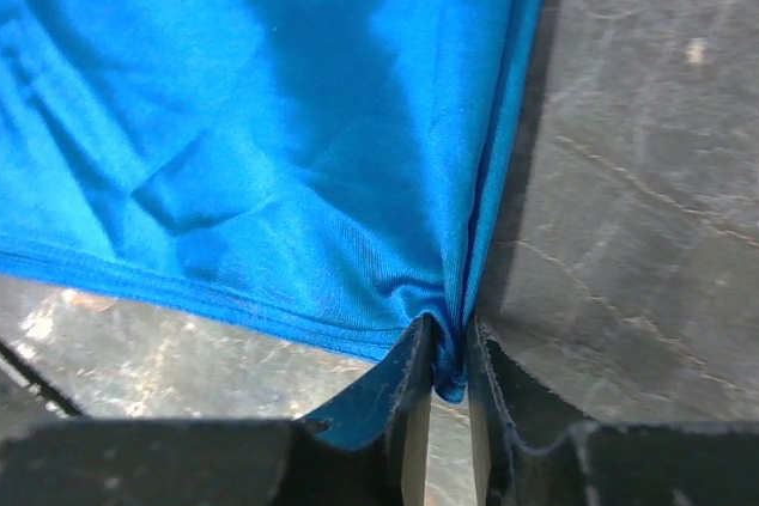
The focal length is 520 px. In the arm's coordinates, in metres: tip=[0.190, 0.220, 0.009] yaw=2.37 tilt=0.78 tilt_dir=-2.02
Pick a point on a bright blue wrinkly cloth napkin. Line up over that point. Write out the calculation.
Bright blue wrinkly cloth napkin: at (231, 139)
Spot straight below the gripper: (450, 327)
Gap right in the picture ~ -0.074 m
Gap up in the picture ~ 0.055 m
Picture right, in the arm's axes = (cos(yaw), sin(yaw)) = (cos(2.37), sin(2.37)) = (-0.717, 0.697)
Picture up, in the arm's axes = (-sin(yaw), cos(yaw)) = (-0.697, -0.717)
Move = gap right * picture right + gap up * picture up = -0.074 * (-0.717, 0.697) + 0.055 * (-0.697, -0.717) = (0.015, -0.091) m
Target = tip + move = (0.190, 0.220) + (0.015, -0.091) = (0.205, 0.129) m
Distance to move = sqrt(0.015**2 + (-0.091)**2) = 0.092 m
Lined up already (within 0.02 m)? 0.092 >= 0.02, so no
